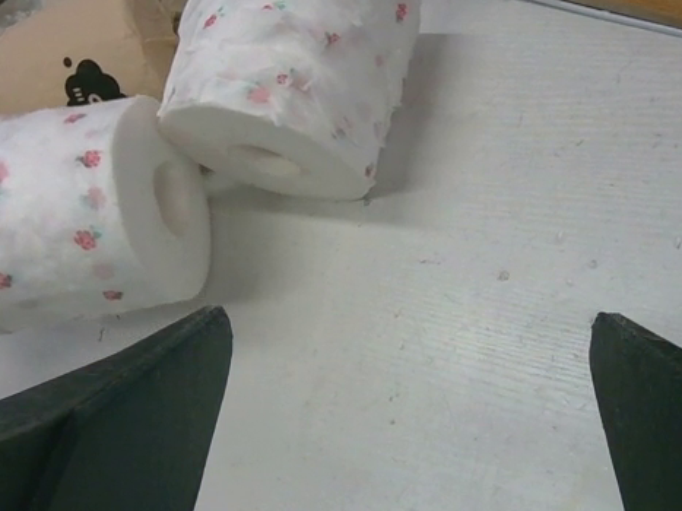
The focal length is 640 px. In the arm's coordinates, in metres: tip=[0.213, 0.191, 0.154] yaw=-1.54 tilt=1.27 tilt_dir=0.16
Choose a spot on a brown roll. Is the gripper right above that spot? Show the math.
Brown roll: at (83, 54)
Where the gripper would land: (554, 402)
Gap right in the image ≈ -0.225 m
Gap up in the image ≈ 0.189 m
Image right, in the arm's axes = (cos(yaw), sin(yaw)) = (cos(-1.54), sin(-1.54)) = (0.031, -1.000)
Image up, in the arm's axes = (-sin(yaw), cos(yaw)) = (1.000, 0.031)
Move = gap right × image right + gap up × image up = -0.225 × (0.031, -1.000) + 0.189 × (1.000, 0.031) = (0.182, 0.231) m
New position = tip + move = (0.213, 0.191) + (0.182, 0.231) = (0.395, 0.422) m
Length of the move = √(0.182² + 0.231²) = 0.294 m
Lined up (within 0.02 m)? 0.294 ≥ 0.02, so no
